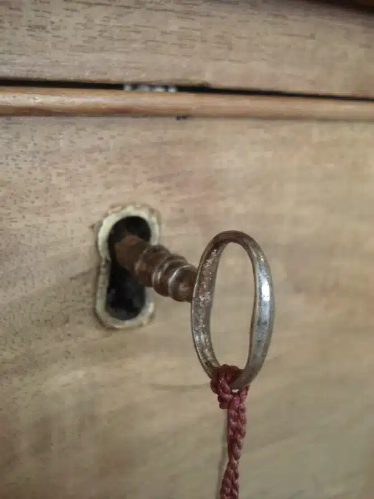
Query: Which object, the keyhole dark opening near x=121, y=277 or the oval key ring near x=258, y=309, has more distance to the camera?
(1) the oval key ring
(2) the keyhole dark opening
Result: (2) the keyhole dark opening
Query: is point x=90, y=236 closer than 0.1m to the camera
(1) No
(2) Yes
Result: (1) No
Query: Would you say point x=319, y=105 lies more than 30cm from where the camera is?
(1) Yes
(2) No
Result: (2) No
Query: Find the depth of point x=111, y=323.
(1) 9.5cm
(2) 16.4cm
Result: (2) 16.4cm
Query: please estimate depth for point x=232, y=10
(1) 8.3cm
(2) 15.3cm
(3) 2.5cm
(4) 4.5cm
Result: (2) 15.3cm
